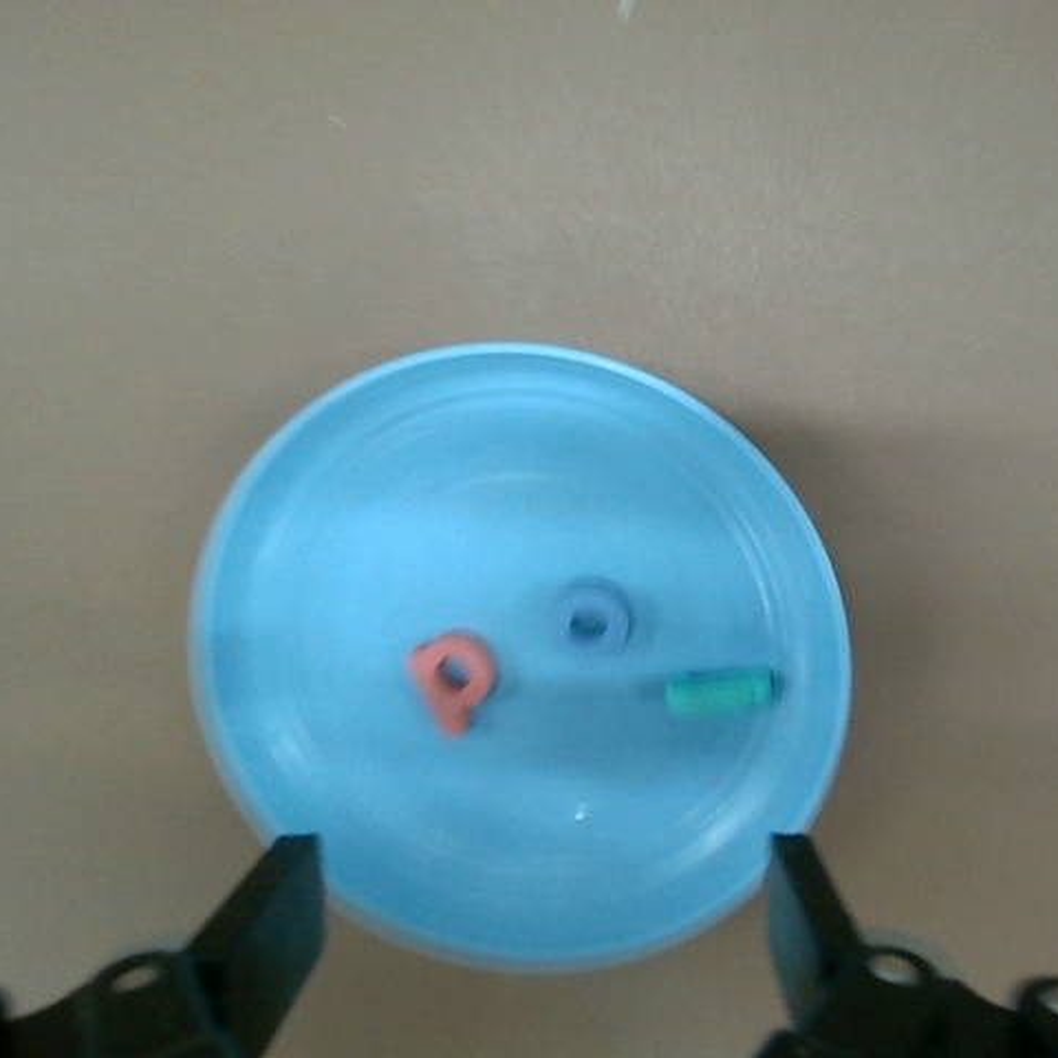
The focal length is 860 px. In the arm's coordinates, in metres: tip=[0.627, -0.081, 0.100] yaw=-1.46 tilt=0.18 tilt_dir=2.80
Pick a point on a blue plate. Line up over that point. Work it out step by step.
Blue plate: pixel (463, 483)
Going straight down, the gripper lands at: (594, 648)
Error right in the picture ~ -0.039 m
Error up in the picture ~ 0.053 m
Picture right, in the arm's axes = (cos(yaw), sin(yaw)) = (cos(-1.46), sin(-1.46)) = (0.111, -0.994)
Picture up, in the arm's axes = (-sin(yaw), cos(yaw)) = (0.994, 0.111)
Move = error right * picture right + error up * picture up = -0.039 * (0.111, -0.994) + 0.053 * (0.994, 0.111) = (0.048, 0.045) m
Target = tip + move = (0.627, -0.081) + (0.048, 0.045) = (0.675, -0.036) m
Distance to move = sqrt(0.048**2 + 0.045**2) = 0.066 m
Lined up to begin with (within 0.02 m)? 0.066 >= 0.02, so no
